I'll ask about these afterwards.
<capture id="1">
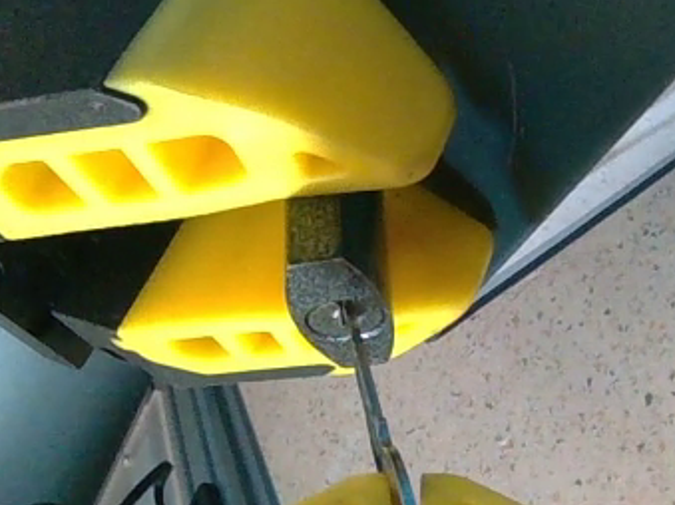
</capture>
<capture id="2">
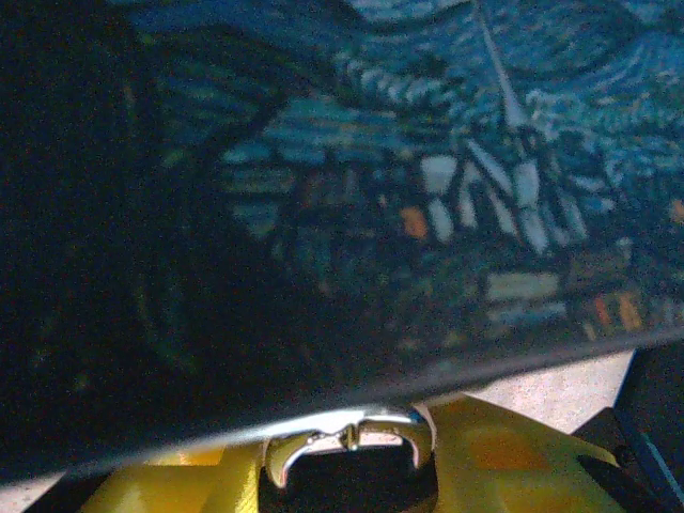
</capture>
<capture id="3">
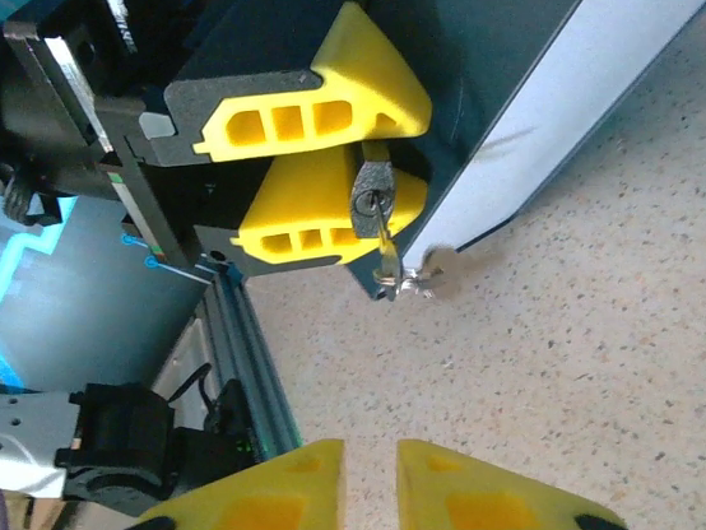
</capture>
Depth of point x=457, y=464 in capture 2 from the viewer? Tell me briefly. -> It's about 6.0 cm away.
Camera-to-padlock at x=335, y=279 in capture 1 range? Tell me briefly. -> The depth is 10.1 cm.
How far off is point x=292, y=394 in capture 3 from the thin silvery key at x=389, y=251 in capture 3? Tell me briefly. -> Just about 31.5 cm.
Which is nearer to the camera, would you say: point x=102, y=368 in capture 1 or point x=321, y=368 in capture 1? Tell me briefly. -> Point x=321, y=368 in capture 1, I think.
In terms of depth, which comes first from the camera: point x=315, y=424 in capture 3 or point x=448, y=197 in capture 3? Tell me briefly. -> It's point x=448, y=197 in capture 3.
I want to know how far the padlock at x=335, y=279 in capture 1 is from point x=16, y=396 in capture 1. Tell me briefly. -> They're about 69.7 cm apart.
